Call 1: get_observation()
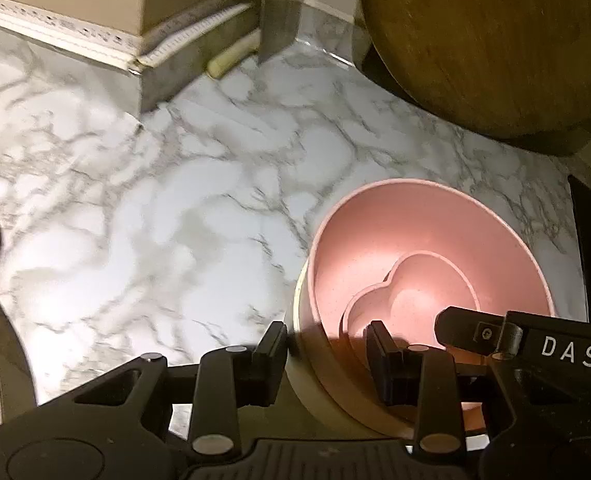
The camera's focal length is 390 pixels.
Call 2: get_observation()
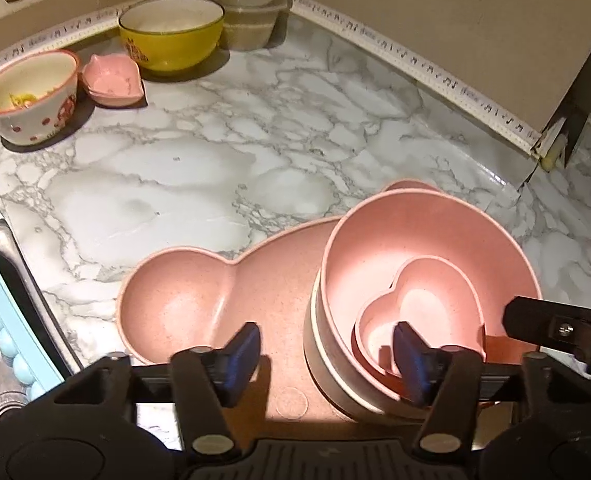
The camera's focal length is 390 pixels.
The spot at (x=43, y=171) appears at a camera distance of 32.3 centimeters.
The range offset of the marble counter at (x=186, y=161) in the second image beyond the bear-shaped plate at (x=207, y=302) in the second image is 12.8 centimeters.
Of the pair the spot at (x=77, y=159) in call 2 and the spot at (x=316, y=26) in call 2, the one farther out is the spot at (x=316, y=26) in call 2.
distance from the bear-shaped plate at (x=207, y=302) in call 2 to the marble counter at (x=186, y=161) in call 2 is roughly 17.6 centimeters
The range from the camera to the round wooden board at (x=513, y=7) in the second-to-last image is 30.3 centimeters.
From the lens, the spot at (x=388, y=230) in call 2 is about 19.3 centimeters away.
